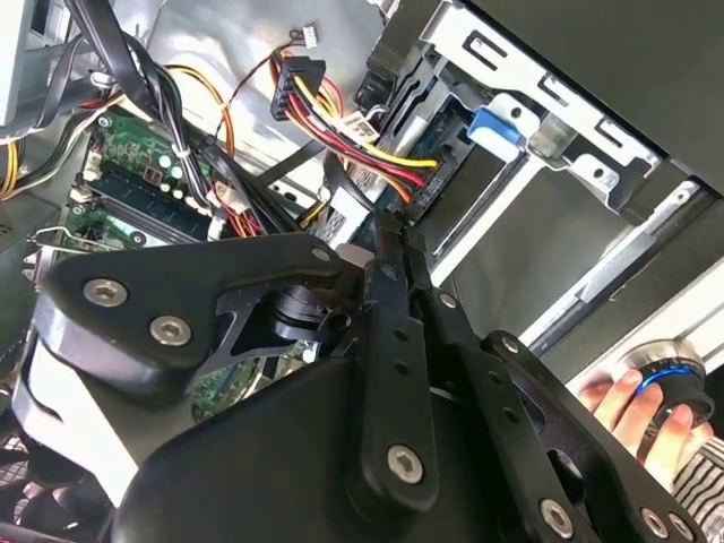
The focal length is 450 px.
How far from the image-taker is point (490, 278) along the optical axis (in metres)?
0.260

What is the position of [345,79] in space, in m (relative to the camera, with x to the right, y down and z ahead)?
(-0.009, -0.120, 0.282)

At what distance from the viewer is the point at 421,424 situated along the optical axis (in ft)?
0.232

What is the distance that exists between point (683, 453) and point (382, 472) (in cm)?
45.2

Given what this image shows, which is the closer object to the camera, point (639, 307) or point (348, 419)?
point (348, 419)

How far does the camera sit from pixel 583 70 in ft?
0.384

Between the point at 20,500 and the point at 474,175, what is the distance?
0.358m

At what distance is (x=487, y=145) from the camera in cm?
14.1

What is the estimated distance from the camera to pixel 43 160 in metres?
0.302

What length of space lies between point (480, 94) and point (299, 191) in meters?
0.195

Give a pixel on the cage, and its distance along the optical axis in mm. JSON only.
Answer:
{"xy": [566, 108], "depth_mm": 127}

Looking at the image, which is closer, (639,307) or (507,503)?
(507,503)

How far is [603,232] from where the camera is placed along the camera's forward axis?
7.04 inches

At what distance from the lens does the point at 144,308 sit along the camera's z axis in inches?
2.82

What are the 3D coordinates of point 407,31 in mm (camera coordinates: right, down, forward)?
(13, -62, 117)

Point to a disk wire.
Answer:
(341, 136)

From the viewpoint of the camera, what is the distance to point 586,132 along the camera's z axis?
0.130 meters

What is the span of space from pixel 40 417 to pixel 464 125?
134mm

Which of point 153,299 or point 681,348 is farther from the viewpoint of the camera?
point 681,348
